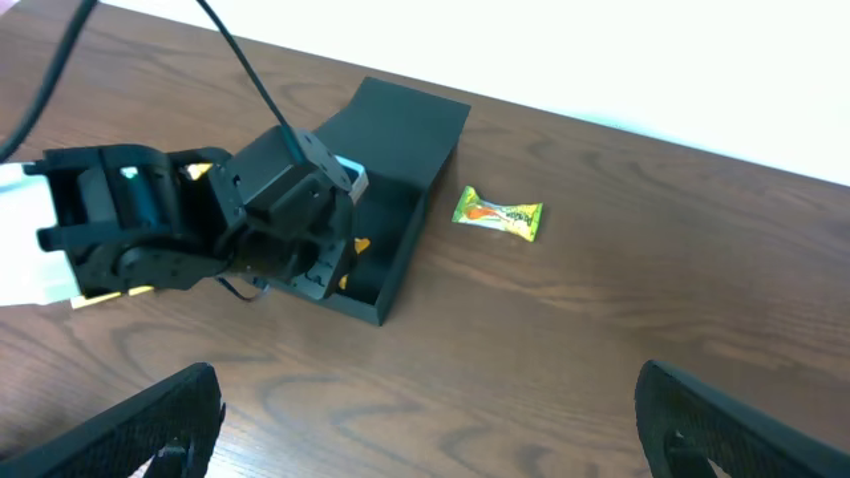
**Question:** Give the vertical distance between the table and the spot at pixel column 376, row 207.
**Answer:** Its height is 2.6 centimetres.

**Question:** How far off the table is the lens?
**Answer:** The camera is at 56.8 centimetres.

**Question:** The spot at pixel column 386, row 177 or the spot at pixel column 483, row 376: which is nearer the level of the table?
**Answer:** The spot at pixel column 483, row 376 is lower.

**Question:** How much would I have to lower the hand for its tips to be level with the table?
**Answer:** I'd estimate 46.8 centimetres.

